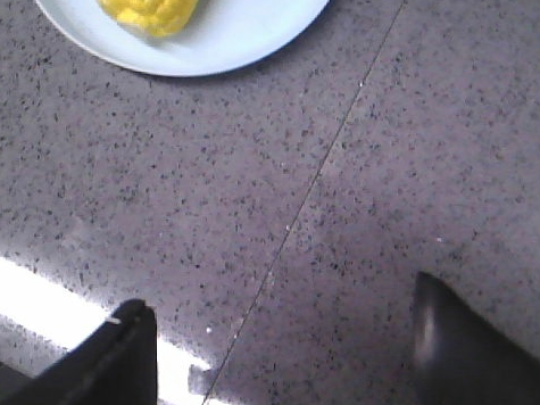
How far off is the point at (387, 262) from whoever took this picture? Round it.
roughly 29 cm
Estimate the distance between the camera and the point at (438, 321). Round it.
roughly 10 cm
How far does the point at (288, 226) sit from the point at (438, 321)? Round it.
roughly 20 cm
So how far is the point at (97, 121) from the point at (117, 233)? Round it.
roughly 6 cm
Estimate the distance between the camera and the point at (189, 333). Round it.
roughly 29 cm
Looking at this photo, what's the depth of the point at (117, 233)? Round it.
roughly 30 cm
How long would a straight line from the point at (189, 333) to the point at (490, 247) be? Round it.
roughly 16 cm
